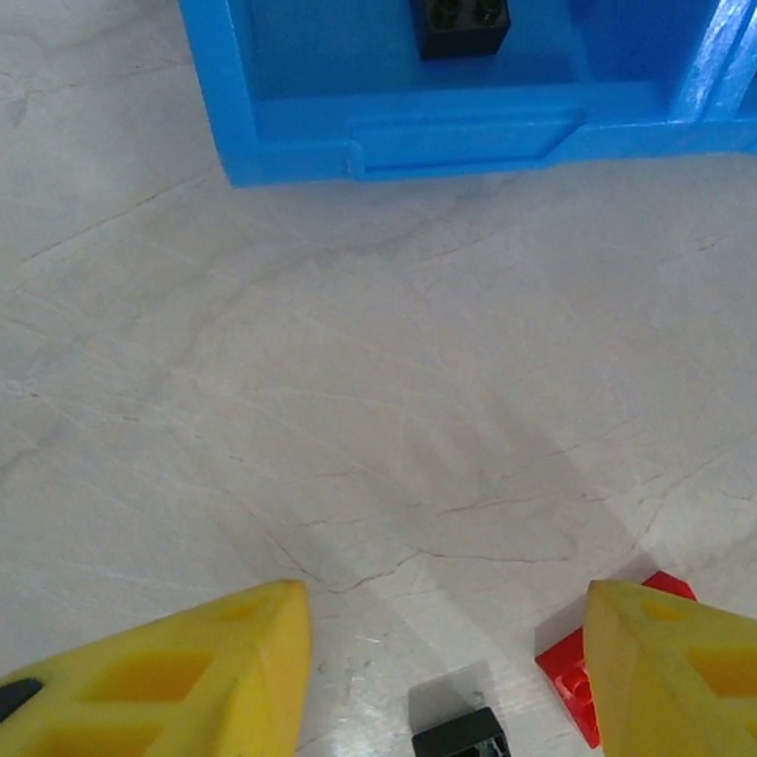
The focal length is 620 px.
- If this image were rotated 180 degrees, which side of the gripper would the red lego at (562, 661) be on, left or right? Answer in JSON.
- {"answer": "left"}
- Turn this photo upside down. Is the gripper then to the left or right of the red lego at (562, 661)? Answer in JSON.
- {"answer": "right"}
